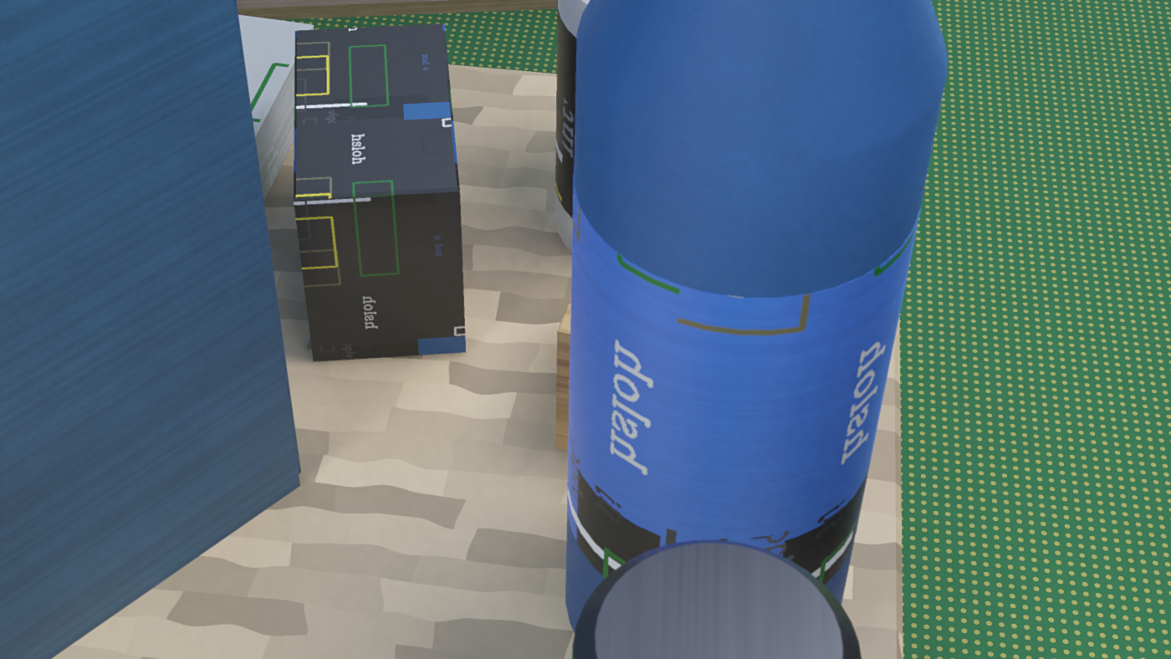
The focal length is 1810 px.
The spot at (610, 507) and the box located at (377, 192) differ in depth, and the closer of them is the spot at (610, 507).
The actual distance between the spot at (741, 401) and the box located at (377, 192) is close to 16.6 cm.
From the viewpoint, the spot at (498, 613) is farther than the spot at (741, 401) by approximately 10.5 cm.
